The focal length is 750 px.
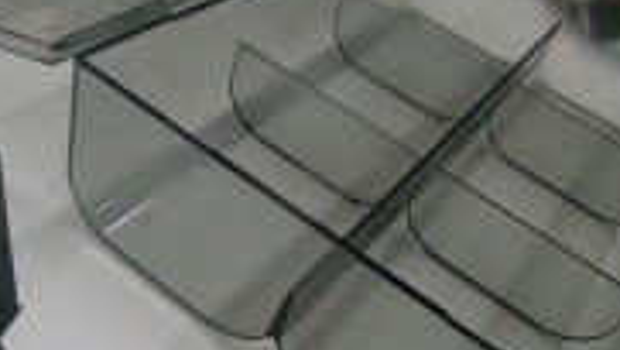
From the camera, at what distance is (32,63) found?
0.211 metres

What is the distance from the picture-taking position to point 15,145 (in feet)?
0.609

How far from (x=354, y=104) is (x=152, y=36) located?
91 millimetres

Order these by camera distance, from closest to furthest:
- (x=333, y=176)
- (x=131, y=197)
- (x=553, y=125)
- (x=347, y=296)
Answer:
(x=347, y=296) < (x=131, y=197) < (x=333, y=176) < (x=553, y=125)

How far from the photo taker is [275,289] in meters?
0.146

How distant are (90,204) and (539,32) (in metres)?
0.184

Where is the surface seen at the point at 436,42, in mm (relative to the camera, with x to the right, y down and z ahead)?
(48, -51, 288)

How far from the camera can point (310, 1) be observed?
0.227 m

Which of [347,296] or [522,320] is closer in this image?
[347,296]

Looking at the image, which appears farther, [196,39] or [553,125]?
[553,125]

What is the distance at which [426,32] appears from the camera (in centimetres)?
29.1

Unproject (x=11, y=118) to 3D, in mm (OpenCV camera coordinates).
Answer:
(-79, -15, 192)

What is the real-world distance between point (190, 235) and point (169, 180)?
0.043 feet

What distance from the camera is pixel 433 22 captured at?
301mm

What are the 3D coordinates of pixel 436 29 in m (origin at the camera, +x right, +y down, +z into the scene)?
(0.050, -0.058, 0.297)

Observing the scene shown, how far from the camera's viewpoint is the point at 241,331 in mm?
160

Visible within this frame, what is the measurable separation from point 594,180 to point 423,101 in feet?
0.201

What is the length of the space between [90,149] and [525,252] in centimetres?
12.3

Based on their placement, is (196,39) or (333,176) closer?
(196,39)

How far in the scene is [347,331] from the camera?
138mm

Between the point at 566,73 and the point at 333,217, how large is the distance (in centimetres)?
12.9

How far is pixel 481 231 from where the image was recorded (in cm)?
21.3

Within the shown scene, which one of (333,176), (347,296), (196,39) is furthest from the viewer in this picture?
(333,176)
